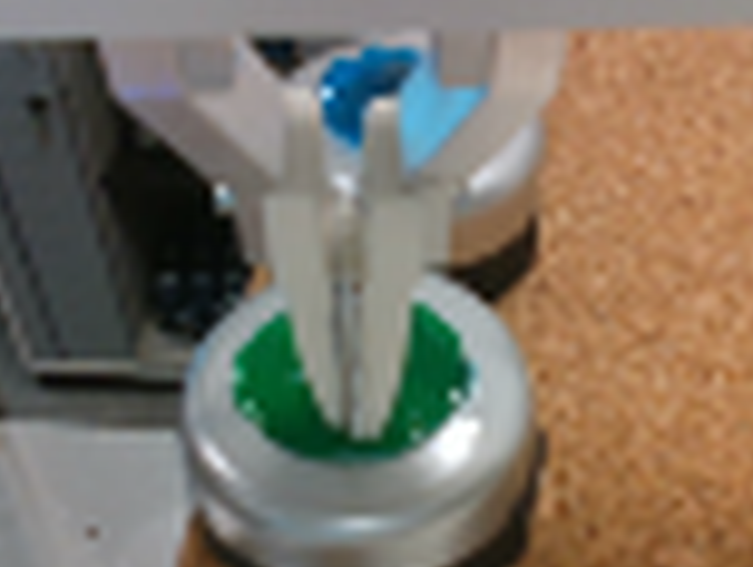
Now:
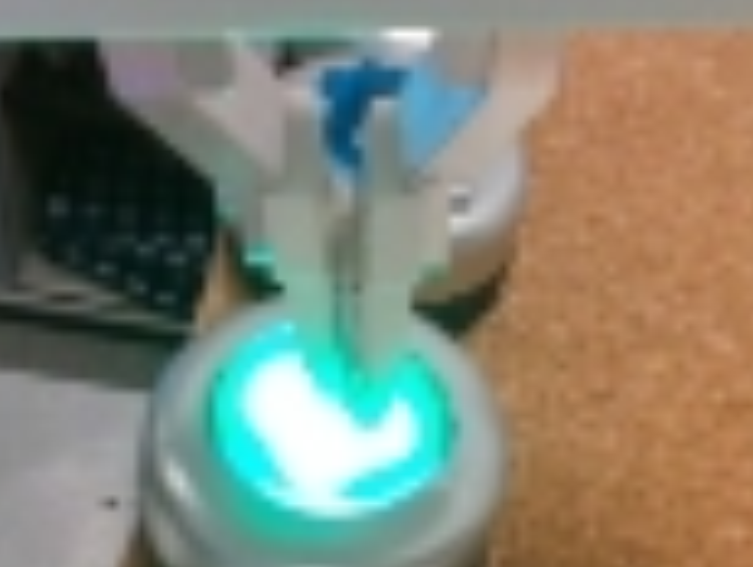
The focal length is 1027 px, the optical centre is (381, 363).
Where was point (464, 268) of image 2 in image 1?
[488, 228]
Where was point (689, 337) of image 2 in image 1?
[738, 273]
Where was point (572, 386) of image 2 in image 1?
[616, 331]
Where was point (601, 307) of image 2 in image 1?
[642, 254]
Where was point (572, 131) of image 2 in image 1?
[602, 94]
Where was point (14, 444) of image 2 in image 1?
[138, 498]
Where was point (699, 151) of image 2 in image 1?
[736, 93]
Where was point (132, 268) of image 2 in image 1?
hidden
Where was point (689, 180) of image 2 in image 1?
[727, 122]
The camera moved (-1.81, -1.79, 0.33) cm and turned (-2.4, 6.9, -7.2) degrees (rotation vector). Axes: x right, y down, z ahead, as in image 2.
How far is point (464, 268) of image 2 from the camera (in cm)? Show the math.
Match in image 1: (488, 228)
Lens distortion: small
Corrected for the turn = (488, 228) rotated by (2.4, -6.9, 7.2) degrees = (383, 192)
Shift in x = 383 - 464 = -81 px
Pixels from centre = 383 - 381 = 2 px
Depth = (focal length * move right - pixels from centre * move ahead) / shift = (1027 * (-1.81) - 2 * 0.33) / (-81) = (-1858.87 - 0.66) / (-81) = -1859.53 / (-81) = 23.0 cm
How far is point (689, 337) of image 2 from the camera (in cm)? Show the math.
Match in image 1: (738, 273)
Lens distortion: small
Corrected for the turn = (738, 273) rotated by (2.4, -6.9, 7.2) degrees = (616, 270)
Shift in x = 616 - 689 = -73 px
Pixels from centre = 616 - 381 = 235 px
Depth = (focal length * move right - pixels from centre * move ahead) / shift = (1027 * (-1.81) - 235 * 0.33) / (-73) = (-1858.87 - 77.55) / (-73) = -1936.42 / (-73) = 26.5 cm
